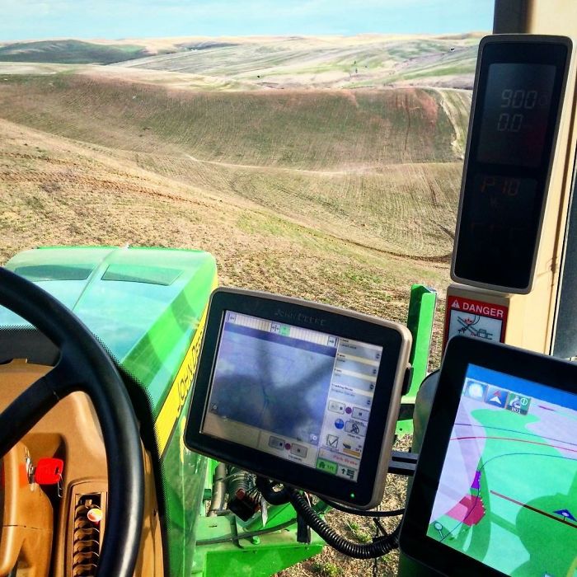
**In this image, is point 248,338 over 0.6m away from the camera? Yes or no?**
yes

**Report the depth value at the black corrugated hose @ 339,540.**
about 1.42m

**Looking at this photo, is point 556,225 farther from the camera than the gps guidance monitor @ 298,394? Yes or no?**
yes

